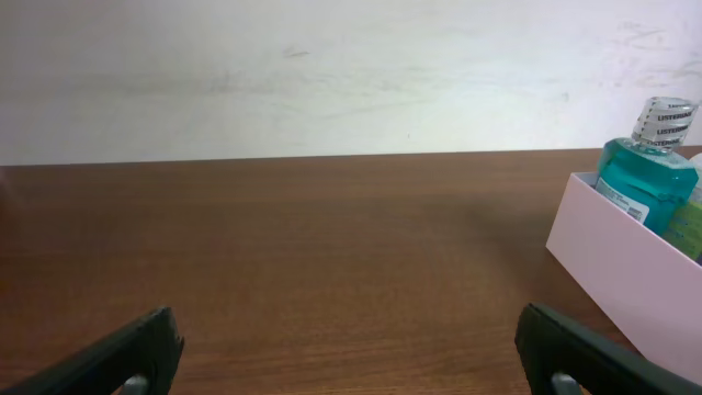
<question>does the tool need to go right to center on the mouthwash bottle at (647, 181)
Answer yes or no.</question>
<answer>yes</answer>
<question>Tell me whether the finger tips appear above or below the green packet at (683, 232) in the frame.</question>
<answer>below</answer>
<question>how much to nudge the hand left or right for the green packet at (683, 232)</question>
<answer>right: 10.3 inches</answer>
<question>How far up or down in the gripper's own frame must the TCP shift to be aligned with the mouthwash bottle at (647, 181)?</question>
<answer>down: 1.6 inches</answer>
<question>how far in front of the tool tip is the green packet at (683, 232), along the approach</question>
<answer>6.6 inches</answer>
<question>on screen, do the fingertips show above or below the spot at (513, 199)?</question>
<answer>below</answer>
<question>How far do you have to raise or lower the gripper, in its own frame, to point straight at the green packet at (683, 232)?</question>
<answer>down: 2.9 inches</answer>
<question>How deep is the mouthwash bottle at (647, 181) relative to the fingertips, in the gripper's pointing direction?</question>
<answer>7.6 inches</answer>
